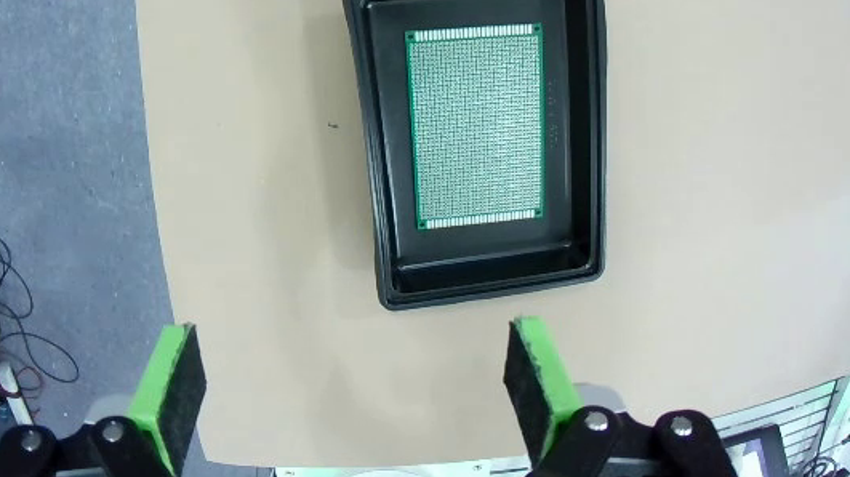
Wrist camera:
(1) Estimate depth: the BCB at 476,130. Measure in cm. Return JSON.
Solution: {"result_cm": 33}
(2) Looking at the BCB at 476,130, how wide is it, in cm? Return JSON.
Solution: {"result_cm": 8}
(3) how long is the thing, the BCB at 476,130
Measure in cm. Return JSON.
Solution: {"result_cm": 12}
